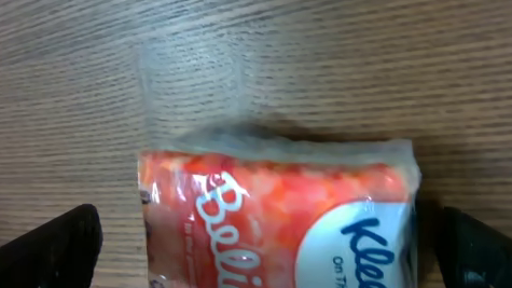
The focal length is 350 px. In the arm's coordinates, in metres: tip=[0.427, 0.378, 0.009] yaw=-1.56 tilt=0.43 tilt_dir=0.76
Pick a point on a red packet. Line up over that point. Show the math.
Red packet: at (249, 192)
Spot straight below the gripper: (267, 222)
Offset right in the image ≈ 0.000 m
Offset up in the image ≈ 0.014 m
Image right, in the arm's axes = (cos(yaw), sin(yaw)) = (cos(-1.56), sin(-1.56)) = (0.011, -1.000)
Image up, in the arm's axes = (-sin(yaw), cos(yaw)) = (1.000, 0.011)
Move = offset right × image right + offset up × image up = 0.000 × (0.011, -1.000) + 0.014 × (1.000, 0.011) = (0.014, 0.000) m
Target = tip + move = (0.427, 0.378) + (0.014, 0.000) = (0.441, 0.378) m
Length of the move = √(0.014² + 0.000²) = 0.014 m
Lined up before moving (within 0.02 m)? 0.014 < 0.02, so yes
